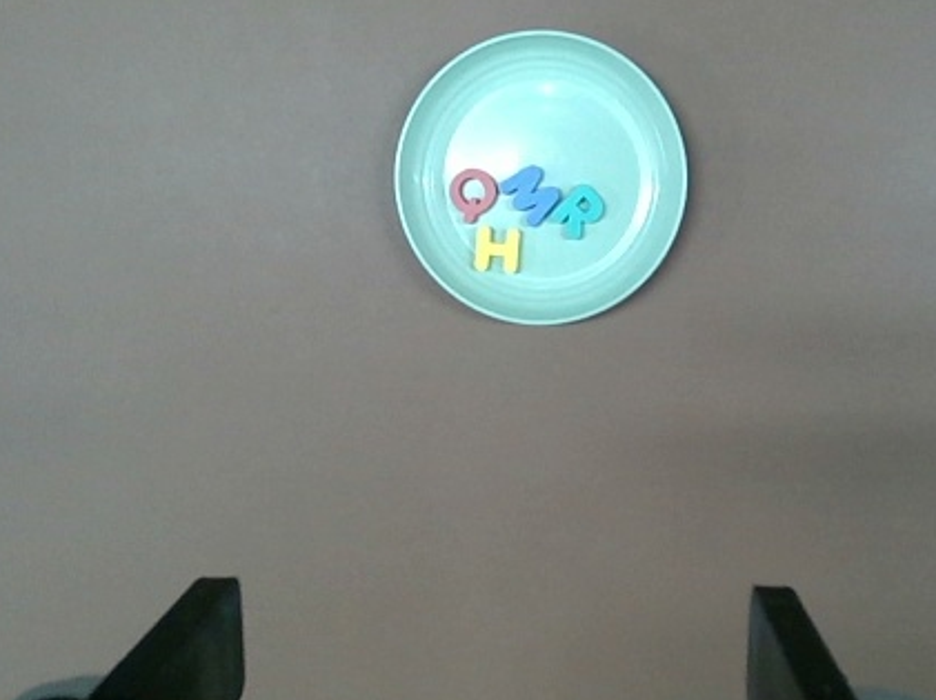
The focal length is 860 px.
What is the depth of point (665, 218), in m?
0.591
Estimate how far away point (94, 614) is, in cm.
65.7
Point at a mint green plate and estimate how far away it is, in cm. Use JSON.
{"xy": [568, 105], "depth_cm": 60.0}
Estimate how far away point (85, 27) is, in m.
0.616
